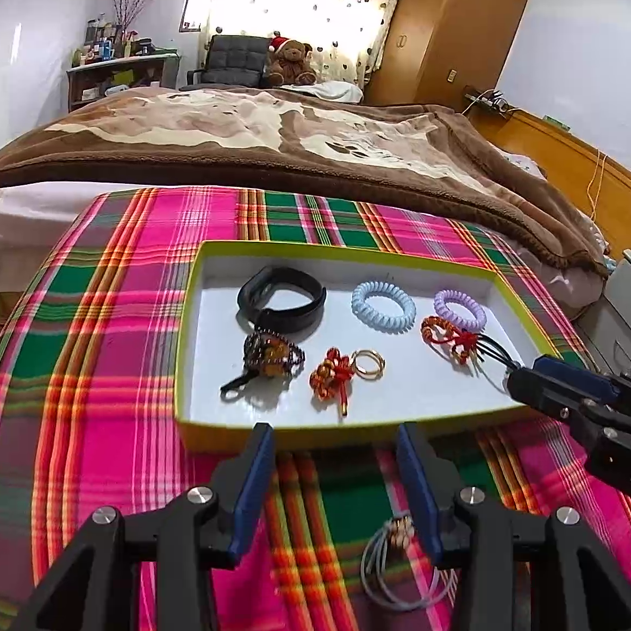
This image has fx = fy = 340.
Compared with the plaid cloth at (x=68, y=428), is the blue coil further right or left in the photo?
Right.
With respect to the plaid cloth at (x=68, y=428), where is the blue coil in depth from the camera: farther or closer?
Farther.
Check this for me: is the blue coil narrower than 1.2 inches? Reply YES or NO.
NO.
relative to the plaid cloth at (x=68, y=428), is the blue coil down or up in the photo
Up.
